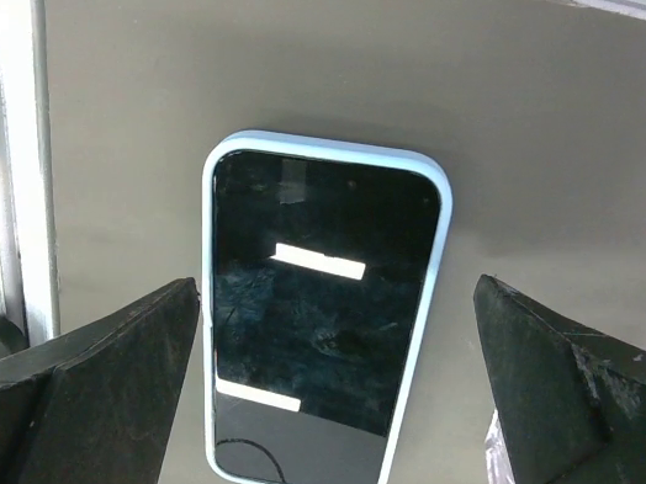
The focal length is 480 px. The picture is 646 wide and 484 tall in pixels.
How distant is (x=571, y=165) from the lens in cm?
14.4

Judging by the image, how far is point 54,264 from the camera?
18.0cm

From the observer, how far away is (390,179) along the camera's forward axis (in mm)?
141

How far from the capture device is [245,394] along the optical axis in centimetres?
18.6

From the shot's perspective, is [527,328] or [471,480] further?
[471,480]

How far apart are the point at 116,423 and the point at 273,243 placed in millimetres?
71

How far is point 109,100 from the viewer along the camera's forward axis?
0.15 meters

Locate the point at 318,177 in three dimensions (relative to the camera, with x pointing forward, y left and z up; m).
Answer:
(0.143, 0.001, 0.019)

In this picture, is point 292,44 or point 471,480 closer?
point 292,44

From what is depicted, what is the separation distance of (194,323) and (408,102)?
94 millimetres

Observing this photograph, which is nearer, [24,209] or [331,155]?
[331,155]

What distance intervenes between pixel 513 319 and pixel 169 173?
11.3cm

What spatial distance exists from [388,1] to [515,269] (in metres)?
0.09

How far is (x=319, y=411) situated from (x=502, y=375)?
0.09 m

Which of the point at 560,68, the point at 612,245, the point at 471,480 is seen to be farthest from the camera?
the point at 471,480

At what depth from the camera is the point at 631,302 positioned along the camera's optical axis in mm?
163

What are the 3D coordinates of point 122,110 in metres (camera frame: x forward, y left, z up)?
(0.149, 0.062, 0.041)

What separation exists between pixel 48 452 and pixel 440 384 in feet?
0.47

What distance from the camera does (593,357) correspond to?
0.08 m

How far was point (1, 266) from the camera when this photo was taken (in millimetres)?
184

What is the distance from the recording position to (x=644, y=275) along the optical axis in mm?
158

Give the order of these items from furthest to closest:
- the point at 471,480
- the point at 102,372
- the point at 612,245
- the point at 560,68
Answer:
the point at 471,480 > the point at 612,245 > the point at 560,68 > the point at 102,372

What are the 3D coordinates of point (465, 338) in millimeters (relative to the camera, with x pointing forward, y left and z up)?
(177, -52, -35)
